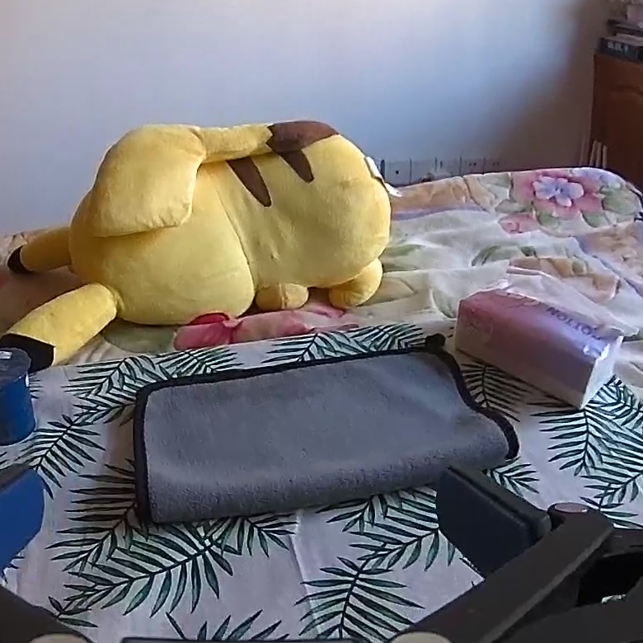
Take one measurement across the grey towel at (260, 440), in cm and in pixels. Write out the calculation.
Physical span ≈ 28.2 cm
Endpoints: (135, 456), (494, 413)
Span in pixels = √((494 − 135)² + (456 − 413)²) = 362 px
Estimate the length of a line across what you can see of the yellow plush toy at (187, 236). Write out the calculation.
Physical span ≈ 21.4 cm
Endpoints: (165, 125), (203, 314)
Span in pixels = √((203 − 165)² + (314 − 125)²) = 193 px
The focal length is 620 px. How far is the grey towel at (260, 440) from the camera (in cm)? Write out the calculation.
Depth = focal length × physical span ÷ span in pixels = 620 × 28.2 ÷ 362 = 48.3 cm
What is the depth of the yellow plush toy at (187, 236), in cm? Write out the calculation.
Depth = focal length × physical span ÷ span in pixels = 620 × 21.4 ÷ 193 = 68.7 cm
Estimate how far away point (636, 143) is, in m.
1.451
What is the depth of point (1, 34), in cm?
138.1
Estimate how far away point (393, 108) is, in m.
1.610
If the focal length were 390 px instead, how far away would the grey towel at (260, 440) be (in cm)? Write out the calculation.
Depth = focal length × physical span ÷ span in pixels = 390 × 28.2 ÷ 362 = 30.4 cm
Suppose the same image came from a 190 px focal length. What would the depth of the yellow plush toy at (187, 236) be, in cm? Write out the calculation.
Depth = focal length × physical span ÷ span in pixels = 190 × 21.4 ÷ 193 = 21.1 cm
